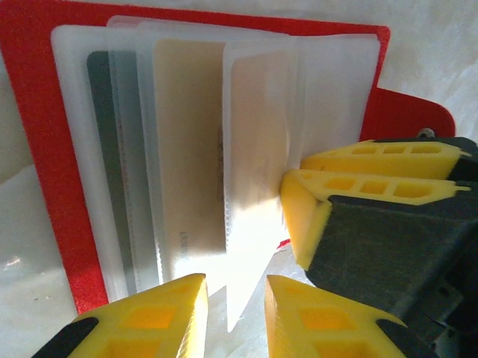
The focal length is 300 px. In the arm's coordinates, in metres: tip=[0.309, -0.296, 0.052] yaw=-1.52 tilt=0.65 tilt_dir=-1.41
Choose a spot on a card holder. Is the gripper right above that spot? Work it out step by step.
Card holder: at (41, 149)
Where the gripper would land: (195, 249)
Error right in the picture ~ -0.041 m
Error up in the picture ~ 0.045 m
Picture right, in the arm's axes = (cos(yaw), sin(yaw)) = (cos(-1.52), sin(-1.52)) = (0.051, -0.999)
Picture up, in the arm's axes = (-sin(yaw), cos(yaw)) = (0.999, 0.051)
Move = error right * picture right + error up * picture up = -0.041 * (0.051, -0.999) + 0.045 * (0.999, 0.051) = (0.043, 0.043) m
Target = tip + move = (0.309, -0.296) + (0.043, 0.043) = (0.352, -0.253) m
Distance to move = sqrt(0.043**2 + 0.043**2) = 0.061 m
Lined up (within 0.02 m)? 0.061 >= 0.02, so no
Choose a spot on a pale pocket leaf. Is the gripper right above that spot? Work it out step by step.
Pale pocket leaf: at (257, 186)
Where the gripper would land: (195, 249)
Error right in the picture ~ 0.029 m
Error up in the picture ~ 0.020 m
Picture right, in the arm's axes = (cos(yaw), sin(yaw)) = (cos(-1.52), sin(-1.52)) = (0.051, -0.999)
Picture up, in the arm's axes = (-sin(yaw), cos(yaw)) = (0.999, 0.051)
Move = error right * picture right + error up * picture up = 0.029 * (0.051, -0.999) + 0.020 * (0.999, 0.051) = (0.021, -0.028) m
Target = tip + move = (0.309, -0.296) + (0.021, -0.028) = (0.330, -0.324) m
Distance to move = sqrt(0.021**2 + (-0.028)**2) = 0.035 m
Lined up (within 0.02 m)? 0.035 >= 0.02, so no
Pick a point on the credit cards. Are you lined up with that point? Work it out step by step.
Credit cards: at (187, 149)
Where the gripper would land: (195, 249)
Error right in the picture ~ -0.001 m
Error up in the picture ~ 0.040 m
Picture right, in the arm's axes = (cos(yaw), sin(yaw)) = (cos(-1.52), sin(-1.52)) = (0.051, -0.999)
Picture up, in the arm's axes = (-sin(yaw), cos(yaw)) = (0.999, 0.051)
Move = error right * picture right + error up * picture up = -0.001 * (0.051, -0.999) + 0.040 * (0.999, 0.051) = (0.040, 0.003) m
Target = tip + move = (0.309, -0.296) + (0.040, 0.003) = (0.349, -0.293) m
Distance to move = sqrt(0.040**2 + 0.003**2) = 0.040 m
Lined up (within 0.02 m)? 0.040 >= 0.02, so no
